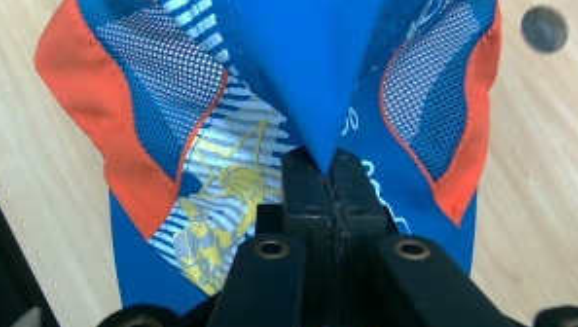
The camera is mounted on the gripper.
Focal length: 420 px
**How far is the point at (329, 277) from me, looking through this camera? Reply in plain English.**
Depth: 8 cm.

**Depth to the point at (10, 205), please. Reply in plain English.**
Depth: 34 cm.

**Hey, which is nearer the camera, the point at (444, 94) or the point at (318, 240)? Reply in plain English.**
Closer: the point at (318, 240)

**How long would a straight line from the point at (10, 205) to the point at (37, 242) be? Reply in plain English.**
I'd say 4 cm.

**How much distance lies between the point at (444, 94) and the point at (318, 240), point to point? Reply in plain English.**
About 9 cm apart.

